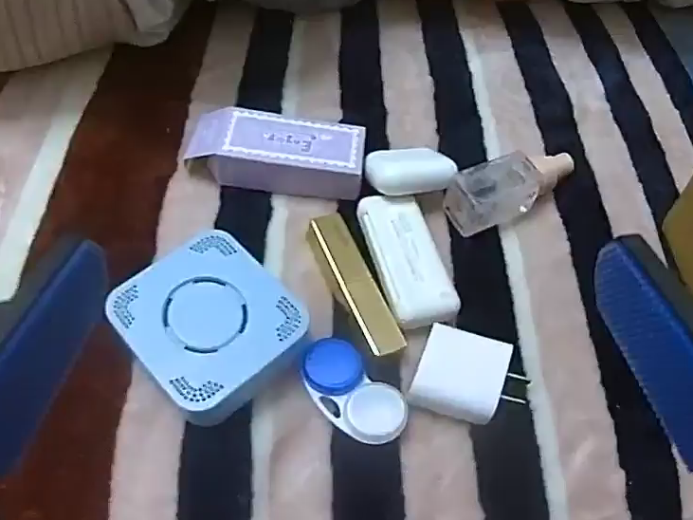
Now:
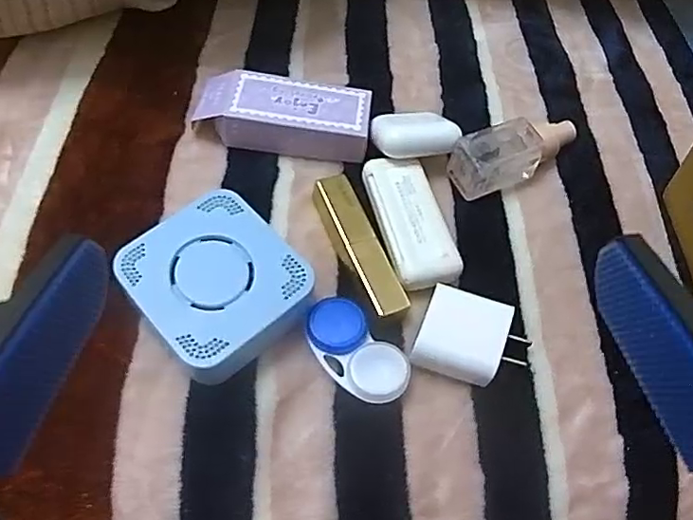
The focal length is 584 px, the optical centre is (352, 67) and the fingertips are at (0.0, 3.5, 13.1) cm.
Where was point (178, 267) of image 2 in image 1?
[171, 310]
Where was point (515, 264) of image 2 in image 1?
[513, 301]
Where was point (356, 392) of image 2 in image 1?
[354, 433]
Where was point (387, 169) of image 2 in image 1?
[382, 206]
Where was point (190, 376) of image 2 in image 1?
[185, 418]
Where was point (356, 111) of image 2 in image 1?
[350, 148]
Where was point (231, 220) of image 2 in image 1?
[225, 261]
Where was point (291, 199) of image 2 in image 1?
[285, 239]
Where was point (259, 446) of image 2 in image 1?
[256, 488]
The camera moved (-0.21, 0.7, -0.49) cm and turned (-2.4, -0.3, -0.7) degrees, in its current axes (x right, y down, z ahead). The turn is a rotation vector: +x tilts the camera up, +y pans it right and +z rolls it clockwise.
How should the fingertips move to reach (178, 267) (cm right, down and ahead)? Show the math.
Match in image 1: (171, 310)
Lens distortion: too large to triangulate
Estimated depth ≈ 26.6 cm
Right of the camera ≈ -8.5 cm
Down from the camera ≈ 9.9 cm
Offset = (right, down, depth) - fingertips = (-8.5, 9.9, 26.6) - (0.0, 3.5, 13.1) = (-8.5, 6.4, 13.5) cm
Between the fingers? no
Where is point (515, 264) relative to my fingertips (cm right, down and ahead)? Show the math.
Match in image 1: (513, 301)
Lens distortion: too large to triangulate
Estimated depth ≈ 31.1 cm
Right of the camera ≈ 9.3 cm
Down from the camera ≈ 11.2 cm
Offset = (right, down, depth) - fingertips = (9.3, 11.2, 31.1) - (0.0, 3.5, 13.1) = (9.3, 7.7, 18.0) cm
Between the fingers? no
